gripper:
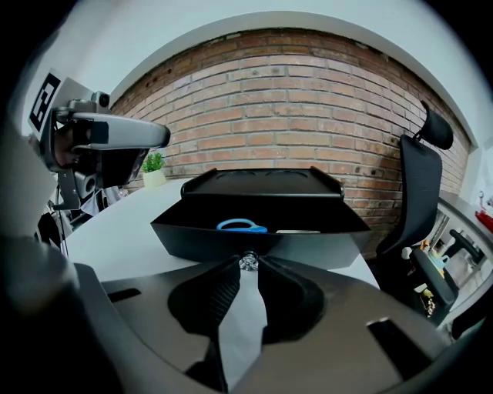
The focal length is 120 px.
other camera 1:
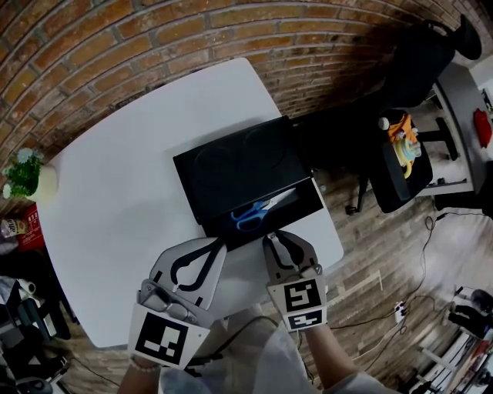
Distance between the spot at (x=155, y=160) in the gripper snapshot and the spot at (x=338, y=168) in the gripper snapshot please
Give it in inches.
36.0 inches.
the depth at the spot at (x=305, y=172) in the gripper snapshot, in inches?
9.6 inches.
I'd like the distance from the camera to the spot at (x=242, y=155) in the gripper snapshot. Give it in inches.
20.8 inches.
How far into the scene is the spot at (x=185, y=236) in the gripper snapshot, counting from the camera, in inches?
5.2 inches.
